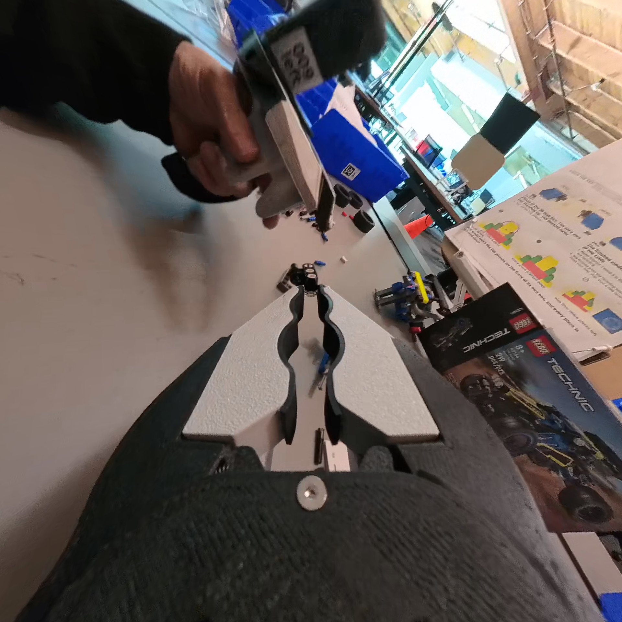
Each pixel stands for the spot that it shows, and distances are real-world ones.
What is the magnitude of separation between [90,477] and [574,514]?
42.0 centimetres

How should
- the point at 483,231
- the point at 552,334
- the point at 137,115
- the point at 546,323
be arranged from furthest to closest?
the point at 483,231 → the point at 546,323 → the point at 552,334 → the point at 137,115

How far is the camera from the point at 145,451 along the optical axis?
0.196 ft

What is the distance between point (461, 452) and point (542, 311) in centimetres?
45.3

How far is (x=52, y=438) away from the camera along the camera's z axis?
0.114 metres

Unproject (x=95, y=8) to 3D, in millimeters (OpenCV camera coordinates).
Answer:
(-137, -193, 167)

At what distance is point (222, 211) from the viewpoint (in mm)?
277

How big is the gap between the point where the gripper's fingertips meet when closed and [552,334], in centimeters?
31.5

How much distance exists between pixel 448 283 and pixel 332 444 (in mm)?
864

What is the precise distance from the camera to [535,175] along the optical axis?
4.938m

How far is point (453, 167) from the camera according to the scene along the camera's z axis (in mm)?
1886

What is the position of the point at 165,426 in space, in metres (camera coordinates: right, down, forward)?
(-0.036, 0.029, 0.065)

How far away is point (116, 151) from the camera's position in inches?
8.96

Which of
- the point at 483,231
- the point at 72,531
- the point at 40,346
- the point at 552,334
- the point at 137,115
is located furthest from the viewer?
the point at 483,231

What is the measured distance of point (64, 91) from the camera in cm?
17.8

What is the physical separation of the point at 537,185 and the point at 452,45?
660.3 centimetres

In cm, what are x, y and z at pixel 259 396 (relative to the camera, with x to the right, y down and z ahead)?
(-1.4, 2.4, 7.2)

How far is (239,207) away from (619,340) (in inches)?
20.37

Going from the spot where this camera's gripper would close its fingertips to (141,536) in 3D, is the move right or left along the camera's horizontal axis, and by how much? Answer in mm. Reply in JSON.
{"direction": "left", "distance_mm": 29}

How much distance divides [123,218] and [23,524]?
182 millimetres

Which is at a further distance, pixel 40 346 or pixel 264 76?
pixel 264 76

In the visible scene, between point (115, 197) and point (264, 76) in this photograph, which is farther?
point (115, 197)

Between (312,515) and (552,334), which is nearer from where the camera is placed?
(312,515)

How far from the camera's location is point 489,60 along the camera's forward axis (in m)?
4.668

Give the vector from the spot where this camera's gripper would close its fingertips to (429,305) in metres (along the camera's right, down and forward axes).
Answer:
(0.181, 0.005, 0.246)

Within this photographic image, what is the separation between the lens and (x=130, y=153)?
0.237m

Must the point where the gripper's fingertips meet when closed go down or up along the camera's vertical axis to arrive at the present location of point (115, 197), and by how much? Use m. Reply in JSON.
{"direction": "up", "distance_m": 0.074}
